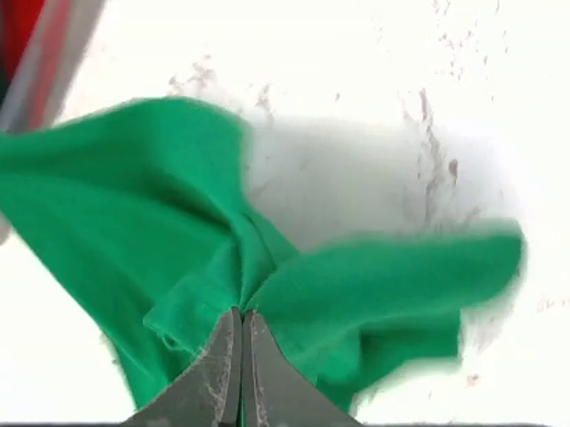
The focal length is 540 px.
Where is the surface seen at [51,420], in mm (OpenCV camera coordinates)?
(-251, 223, 546)

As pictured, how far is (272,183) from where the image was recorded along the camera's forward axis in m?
0.498

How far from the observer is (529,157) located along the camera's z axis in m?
0.418

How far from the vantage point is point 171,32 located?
0.578 meters

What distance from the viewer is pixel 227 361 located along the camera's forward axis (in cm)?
10.3

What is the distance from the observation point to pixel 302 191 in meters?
0.485

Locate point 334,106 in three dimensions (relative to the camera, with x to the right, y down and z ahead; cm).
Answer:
(4.3, -9.4, 48.9)

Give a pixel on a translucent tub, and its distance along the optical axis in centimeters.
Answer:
[74,3], 62.5 centimeters

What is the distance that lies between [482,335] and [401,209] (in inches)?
4.58

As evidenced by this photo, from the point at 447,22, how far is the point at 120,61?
0.345 meters

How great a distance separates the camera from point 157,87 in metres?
0.572

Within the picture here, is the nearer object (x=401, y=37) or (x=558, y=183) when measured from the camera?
(x=558, y=183)

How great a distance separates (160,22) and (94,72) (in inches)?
3.84

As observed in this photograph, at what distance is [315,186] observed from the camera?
481mm

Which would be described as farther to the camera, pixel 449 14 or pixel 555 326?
pixel 449 14

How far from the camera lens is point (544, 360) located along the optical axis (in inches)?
15.22

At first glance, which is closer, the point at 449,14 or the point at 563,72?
the point at 563,72

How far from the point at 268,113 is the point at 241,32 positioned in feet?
0.310
